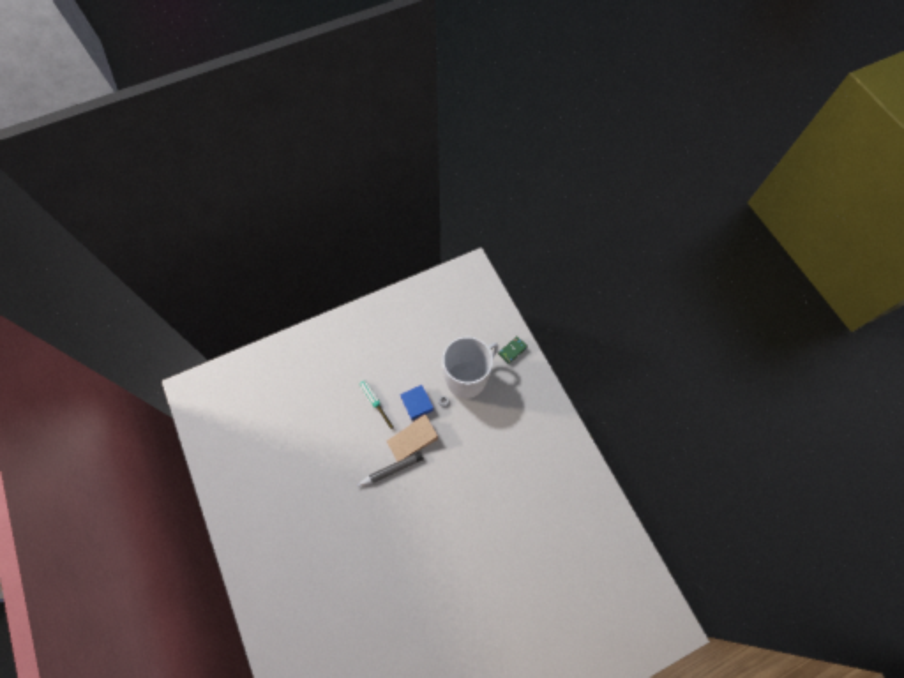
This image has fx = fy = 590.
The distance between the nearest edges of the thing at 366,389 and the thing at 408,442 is 13mm.
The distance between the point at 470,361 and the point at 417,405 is 142mm.
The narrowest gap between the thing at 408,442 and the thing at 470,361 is 69mm.
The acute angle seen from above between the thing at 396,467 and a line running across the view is 26°.
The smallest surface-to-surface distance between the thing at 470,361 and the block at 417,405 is 43mm.
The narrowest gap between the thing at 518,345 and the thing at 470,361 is 23mm.
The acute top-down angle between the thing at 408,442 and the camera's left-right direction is 30°.
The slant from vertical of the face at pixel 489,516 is 90°.
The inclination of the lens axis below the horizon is 68°.
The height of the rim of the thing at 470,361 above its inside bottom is 115mm.
